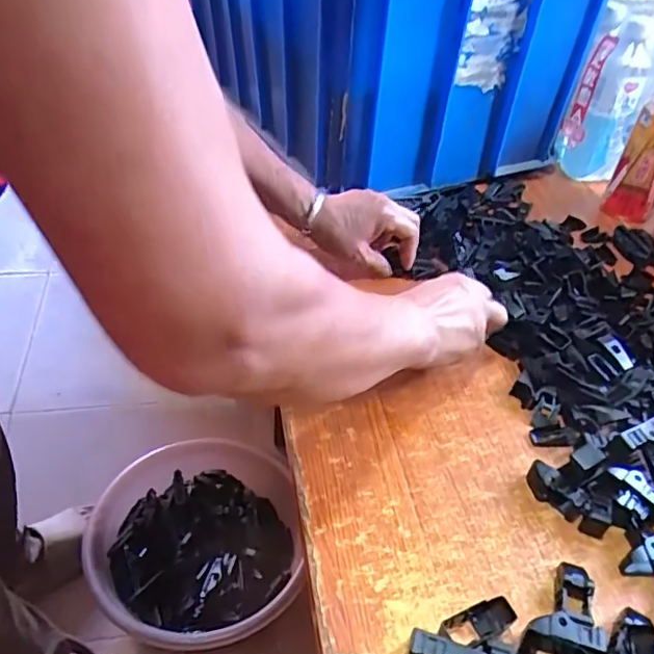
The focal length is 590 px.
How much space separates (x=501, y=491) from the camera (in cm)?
47.1

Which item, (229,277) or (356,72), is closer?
(229,277)

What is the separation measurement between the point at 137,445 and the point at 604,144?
102.1cm

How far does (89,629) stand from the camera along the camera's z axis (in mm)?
900

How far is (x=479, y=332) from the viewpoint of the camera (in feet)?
1.656

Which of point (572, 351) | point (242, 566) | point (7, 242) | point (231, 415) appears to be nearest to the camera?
point (572, 351)

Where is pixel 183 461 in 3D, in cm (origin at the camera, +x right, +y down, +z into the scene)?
(-25.7, 24.0, 104.2)

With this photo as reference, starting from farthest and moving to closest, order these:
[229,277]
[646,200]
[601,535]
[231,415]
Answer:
[231,415], [646,200], [601,535], [229,277]

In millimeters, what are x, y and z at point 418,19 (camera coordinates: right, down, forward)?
(94, -313, 625)

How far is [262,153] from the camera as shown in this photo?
546 mm

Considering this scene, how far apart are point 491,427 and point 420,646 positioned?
0.717ft

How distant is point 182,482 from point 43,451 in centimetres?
35.2

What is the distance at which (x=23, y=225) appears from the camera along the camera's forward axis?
145.1cm

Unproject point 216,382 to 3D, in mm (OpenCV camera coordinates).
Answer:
(-51, 26, 273)

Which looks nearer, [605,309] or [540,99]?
[605,309]

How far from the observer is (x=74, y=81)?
185mm

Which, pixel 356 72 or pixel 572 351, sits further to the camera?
pixel 356 72

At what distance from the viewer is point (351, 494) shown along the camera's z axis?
458 mm

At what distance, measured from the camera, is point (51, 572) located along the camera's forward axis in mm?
944

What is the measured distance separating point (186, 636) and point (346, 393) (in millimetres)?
635

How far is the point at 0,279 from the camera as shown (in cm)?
146.5

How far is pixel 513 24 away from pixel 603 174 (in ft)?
0.905

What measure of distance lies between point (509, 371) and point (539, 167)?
414 mm
